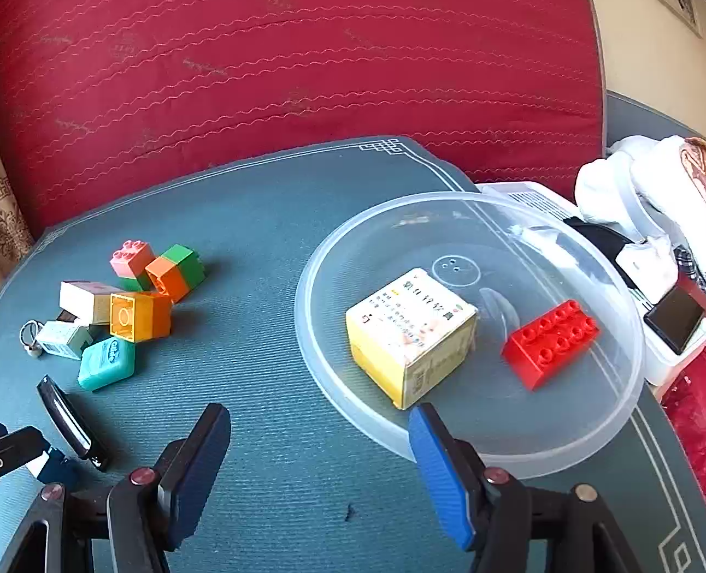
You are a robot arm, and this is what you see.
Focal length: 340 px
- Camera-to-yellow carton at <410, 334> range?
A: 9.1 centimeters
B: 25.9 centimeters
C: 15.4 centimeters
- C
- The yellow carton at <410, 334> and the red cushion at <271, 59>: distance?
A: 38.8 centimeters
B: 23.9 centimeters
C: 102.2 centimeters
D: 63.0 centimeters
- D
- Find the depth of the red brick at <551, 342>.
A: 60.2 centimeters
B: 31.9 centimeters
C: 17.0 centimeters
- C
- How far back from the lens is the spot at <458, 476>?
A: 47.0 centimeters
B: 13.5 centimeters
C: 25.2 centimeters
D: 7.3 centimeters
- D
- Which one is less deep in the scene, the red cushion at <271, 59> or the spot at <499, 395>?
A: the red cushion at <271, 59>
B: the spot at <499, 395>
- B
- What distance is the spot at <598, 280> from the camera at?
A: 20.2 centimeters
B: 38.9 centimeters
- A
